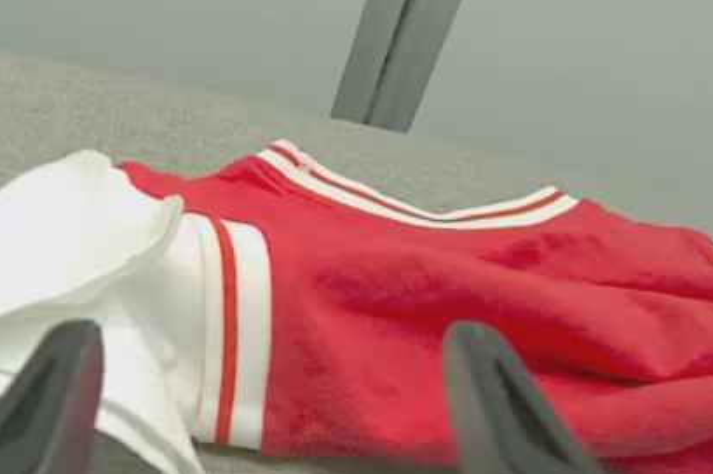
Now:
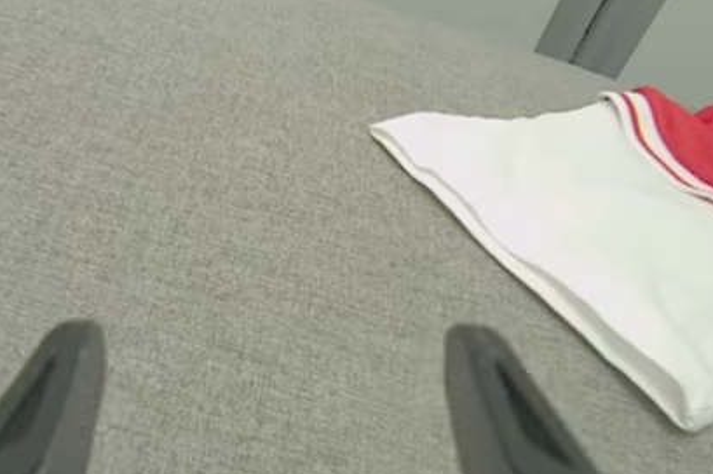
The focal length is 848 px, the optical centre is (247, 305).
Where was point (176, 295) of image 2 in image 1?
out of view
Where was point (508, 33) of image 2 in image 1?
[305, 88]
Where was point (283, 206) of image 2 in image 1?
hidden
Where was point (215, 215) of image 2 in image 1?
out of view
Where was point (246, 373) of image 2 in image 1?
out of view
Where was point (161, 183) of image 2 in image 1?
out of view
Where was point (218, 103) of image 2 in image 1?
out of view
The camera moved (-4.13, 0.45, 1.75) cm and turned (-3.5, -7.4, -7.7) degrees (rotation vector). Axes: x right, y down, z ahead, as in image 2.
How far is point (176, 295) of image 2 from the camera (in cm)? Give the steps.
In image 1: out of view, so can't triangulate
Estimated depth ≈ 20.2 cm
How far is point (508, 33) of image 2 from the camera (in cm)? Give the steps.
In image 1: (305, 88)
Lens distortion: small
With the camera's turn undone = (305, 88) rotated by (3.5, 7.4, 7.7) degrees = (452, 45)
Parallax in x = 452 - 508 = -56 px
Pixels from centre = 452 - 247 = 205 px
Depth = (focal length × move right - pixels from centre × move ahead) / parallax = (848 × (-4.13) - 205 × 1.75) / (-56) = (-3502.24 - 358.75) / (-56) = -3860.99 / (-56) = 68.9 cm
